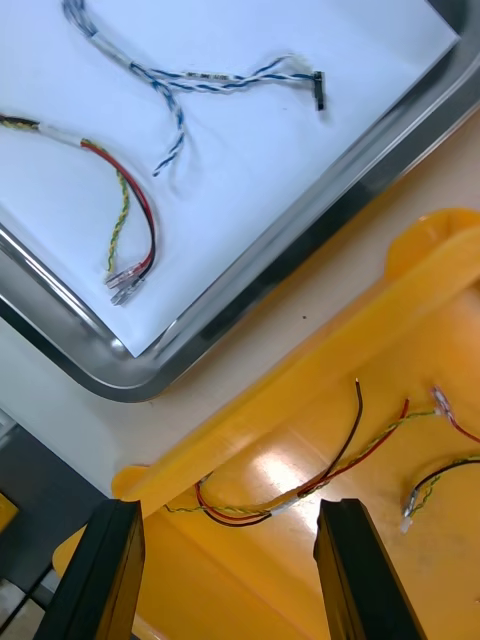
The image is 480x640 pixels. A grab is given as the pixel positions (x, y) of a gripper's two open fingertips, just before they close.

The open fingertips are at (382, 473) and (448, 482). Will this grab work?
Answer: No

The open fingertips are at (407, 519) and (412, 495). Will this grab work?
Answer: No

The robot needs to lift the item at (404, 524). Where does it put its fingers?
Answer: [[392, 505], [427, 510]]

